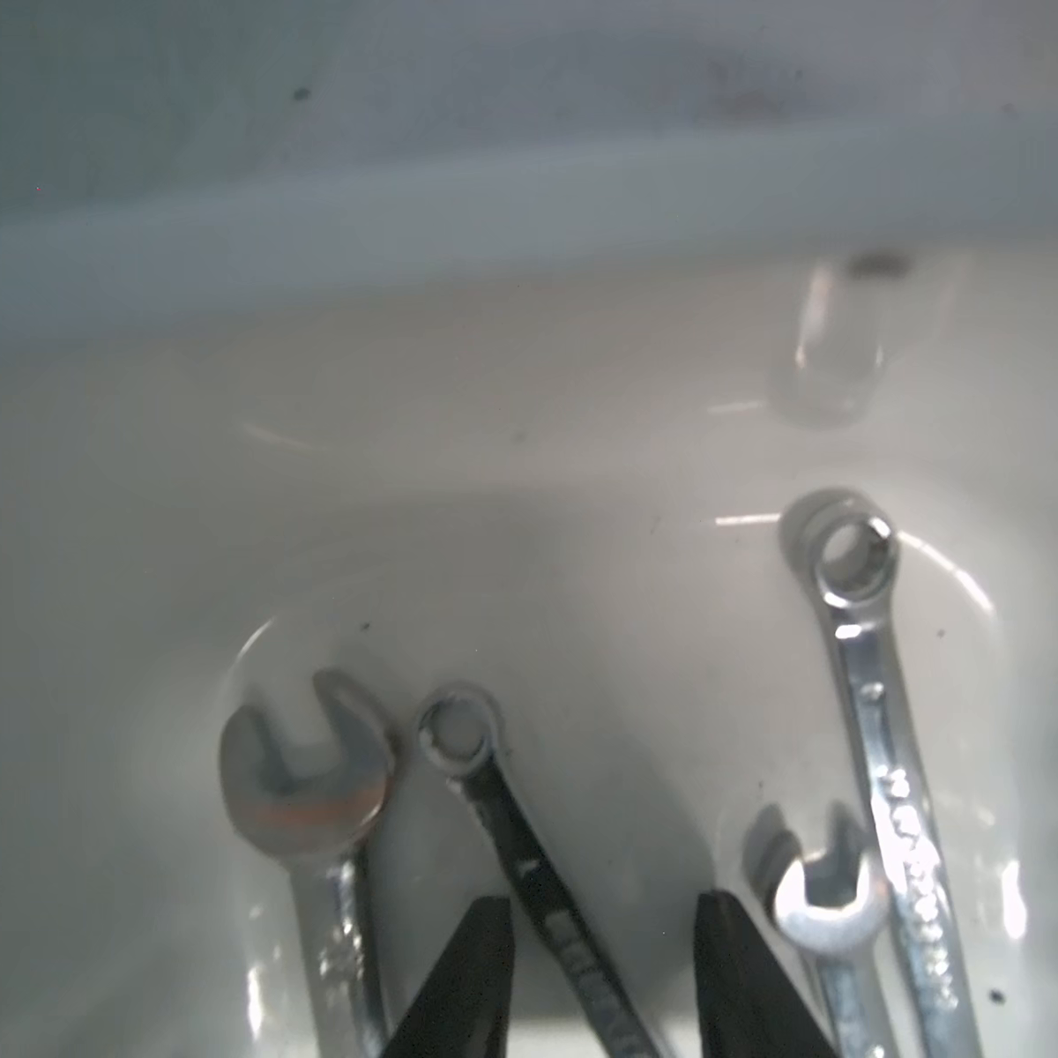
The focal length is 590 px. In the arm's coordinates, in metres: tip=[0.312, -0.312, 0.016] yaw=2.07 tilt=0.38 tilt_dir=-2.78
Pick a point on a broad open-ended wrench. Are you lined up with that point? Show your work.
Broad open-ended wrench: at (302, 778)
Where the gripper would land: (605, 899)
Error right in the picture ~ -0.046 m
Error up in the picture ~ 0.020 m
Picture right, in the arm's axes = (cos(yaw), sin(yaw)) = (cos(2.07), sin(2.07)) = (-0.479, 0.878)
Picture up, in the arm's axes = (-sin(yaw), cos(yaw)) = (-0.878, -0.479)
Move = error right * picture right + error up * picture up = -0.046 * (-0.479, 0.878) + 0.020 * (-0.878, -0.479) = (0.004, -0.050) m
New position = tip + move = (0.312, -0.312) + (0.004, -0.050) = (0.316, -0.362) m
Length of the move = sqrt(0.004**2 + (-0.050)**2) = 0.050 m
Lined up (within 0.02 m)? 0.050 >= 0.02, so no
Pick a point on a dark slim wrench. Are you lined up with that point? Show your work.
Dark slim wrench: at (510, 853)
Where the gripper would land: (605, 899)
Error right in the picture ~ -0.015 m
Error up in the picture ~ 0.008 m
Picture right, in the arm's axes = (cos(yaw), sin(yaw)) = (cos(2.07), sin(2.07)) = (-0.479, 0.878)
Picture up, in the arm's axes = (-sin(yaw), cos(yaw)) = (-0.878, -0.479)
Move = error right * picture right + error up * picture up = -0.015 * (-0.479, 0.878) + 0.008 * (-0.878, -0.479) = (0.000, -0.017) m
New position = tip + move = (0.312, -0.312) + (0.000, -0.017) = (0.312, -0.329) m
Length of the move = sqrt(0.000**2 + (-0.017)**2) = 0.017 m
Lined up (within 0.02 m)? 0.017 < 0.02, so yes
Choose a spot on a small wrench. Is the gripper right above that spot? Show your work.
Small wrench: at (823, 904)
Where the gripper would land: (605, 899)
Error right in the picture ~ 0.035 m
Error up in the picture ~ -0.001 m
Picture right, in the arm's axes = (cos(yaw), sin(yaw)) = (cos(2.07), sin(2.07)) = (-0.479, 0.878)
Picture up, in the arm's axes = (-sin(yaw), cos(yaw)) = (-0.878, -0.479)
Move = error right * picture right + error up * picture up = 0.035 * (-0.479, 0.878) + (-0.001) * (-0.878, -0.479) = (-0.016, 0.031) m
New position = tip + move = (0.312, -0.312) + (-0.016, 0.031) = (0.296, -0.281) m
Length of the move = sqrt((-0.016)**2 + 0.031**2) = 0.035 m
Lined up (within 0.02 m)? 0.035 >= 0.02, so no
